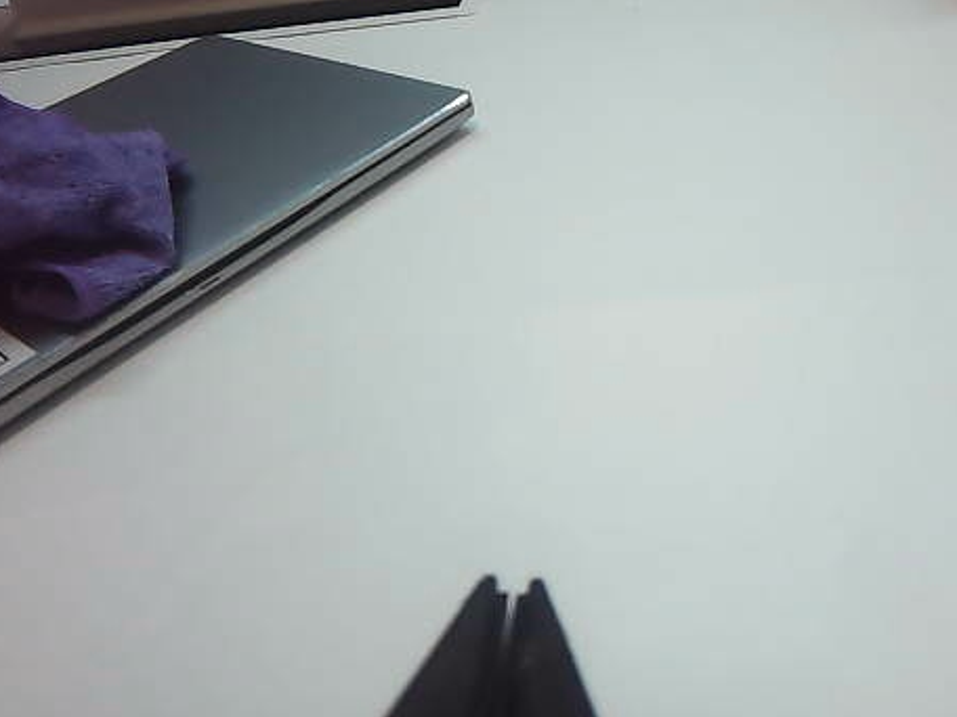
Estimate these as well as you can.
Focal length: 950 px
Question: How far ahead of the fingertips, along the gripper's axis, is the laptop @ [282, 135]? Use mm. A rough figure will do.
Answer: Something like 366 mm.

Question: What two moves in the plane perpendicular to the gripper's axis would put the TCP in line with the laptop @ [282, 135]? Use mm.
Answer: Move 158 mm to the left and 118 mm down.

